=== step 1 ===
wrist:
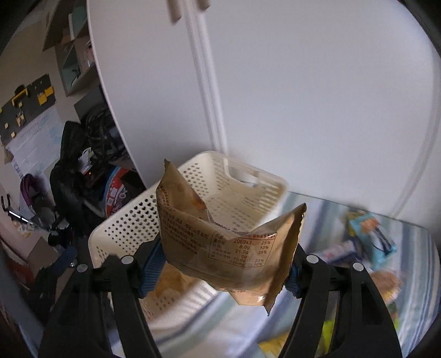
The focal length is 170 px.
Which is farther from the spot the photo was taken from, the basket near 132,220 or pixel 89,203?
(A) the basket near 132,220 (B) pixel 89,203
B
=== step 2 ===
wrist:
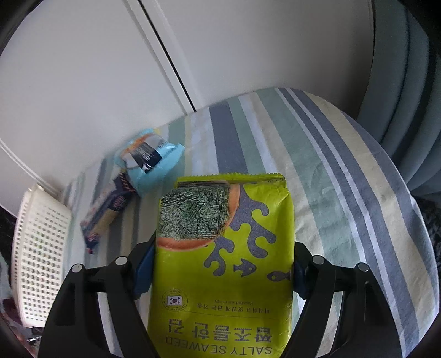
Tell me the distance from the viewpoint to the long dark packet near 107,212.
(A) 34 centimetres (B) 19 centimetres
B
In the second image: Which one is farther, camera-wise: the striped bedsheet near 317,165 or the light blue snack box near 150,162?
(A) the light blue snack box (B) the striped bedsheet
A
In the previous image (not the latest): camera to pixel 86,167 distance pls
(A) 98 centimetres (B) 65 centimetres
A
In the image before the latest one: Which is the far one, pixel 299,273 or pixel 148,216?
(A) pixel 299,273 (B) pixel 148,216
B
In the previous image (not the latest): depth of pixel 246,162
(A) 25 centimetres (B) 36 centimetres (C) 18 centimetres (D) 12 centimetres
B
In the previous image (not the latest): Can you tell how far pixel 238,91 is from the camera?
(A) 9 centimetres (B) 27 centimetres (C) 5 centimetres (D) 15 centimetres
B
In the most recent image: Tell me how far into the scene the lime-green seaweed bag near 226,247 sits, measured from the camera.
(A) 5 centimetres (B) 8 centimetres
B
